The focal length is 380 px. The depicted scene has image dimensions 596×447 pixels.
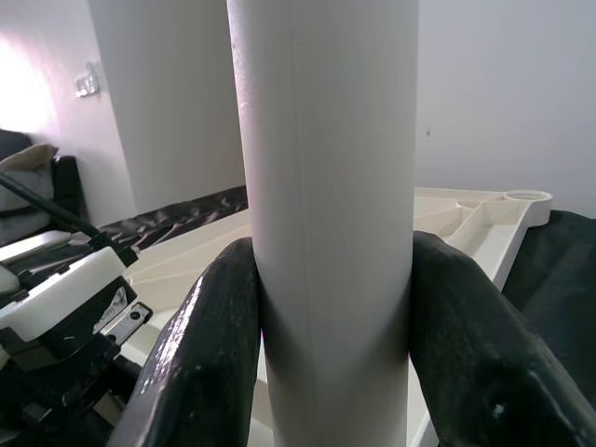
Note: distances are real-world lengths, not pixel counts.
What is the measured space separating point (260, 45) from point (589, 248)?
0.403 meters

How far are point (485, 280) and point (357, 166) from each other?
0.031m

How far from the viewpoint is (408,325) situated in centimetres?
7.9

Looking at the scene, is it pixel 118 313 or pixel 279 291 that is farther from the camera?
pixel 118 313

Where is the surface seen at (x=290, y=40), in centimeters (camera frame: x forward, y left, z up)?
(6.5, 0.1, 3.1)

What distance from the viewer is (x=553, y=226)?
0.406m

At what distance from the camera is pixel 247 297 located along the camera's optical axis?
7.2 cm

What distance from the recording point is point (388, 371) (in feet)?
0.254

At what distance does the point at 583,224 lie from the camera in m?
0.402

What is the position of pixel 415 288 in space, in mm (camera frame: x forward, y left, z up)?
(76, -24, -14)

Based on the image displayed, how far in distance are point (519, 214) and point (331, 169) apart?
42.1 cm

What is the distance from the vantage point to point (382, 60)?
0.066 metres

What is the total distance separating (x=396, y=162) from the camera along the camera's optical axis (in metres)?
0.070

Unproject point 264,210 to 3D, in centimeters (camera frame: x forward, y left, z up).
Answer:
(7.5, 0.6, 0.1)

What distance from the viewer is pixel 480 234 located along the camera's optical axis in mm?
409

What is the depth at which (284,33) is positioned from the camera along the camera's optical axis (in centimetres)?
6.5

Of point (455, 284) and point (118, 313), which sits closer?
point (455, 284)

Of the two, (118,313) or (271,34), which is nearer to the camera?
(271,34)

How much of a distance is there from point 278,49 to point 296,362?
61mm

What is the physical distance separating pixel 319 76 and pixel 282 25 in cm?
1.1
